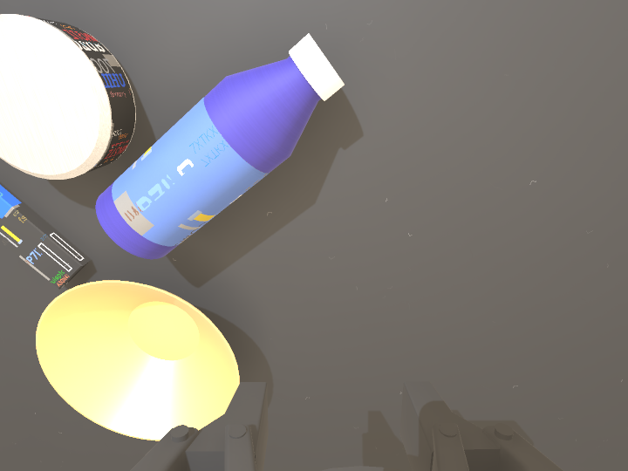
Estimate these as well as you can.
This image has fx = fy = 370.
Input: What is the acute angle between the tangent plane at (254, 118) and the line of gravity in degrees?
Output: 66
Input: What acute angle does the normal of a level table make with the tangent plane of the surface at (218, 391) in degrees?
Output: 44
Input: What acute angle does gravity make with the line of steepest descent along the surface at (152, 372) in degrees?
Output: 49
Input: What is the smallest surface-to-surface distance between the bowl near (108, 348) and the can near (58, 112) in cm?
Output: 6
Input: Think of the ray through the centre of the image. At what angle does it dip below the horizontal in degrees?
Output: 66
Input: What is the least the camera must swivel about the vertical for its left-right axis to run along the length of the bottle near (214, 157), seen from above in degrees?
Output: 38
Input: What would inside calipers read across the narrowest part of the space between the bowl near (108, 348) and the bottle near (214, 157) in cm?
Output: 2
